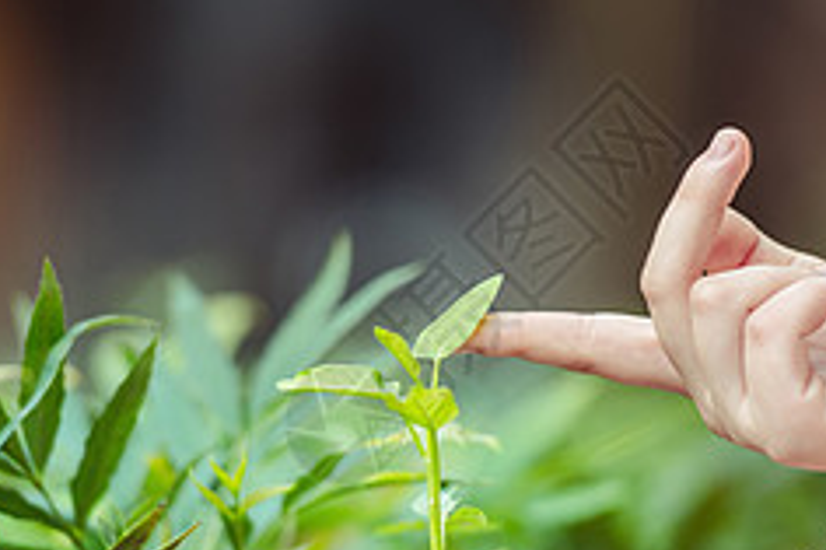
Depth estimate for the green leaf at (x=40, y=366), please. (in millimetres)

About 785 mm.

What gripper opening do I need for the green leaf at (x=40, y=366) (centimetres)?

About 1.2 cm.

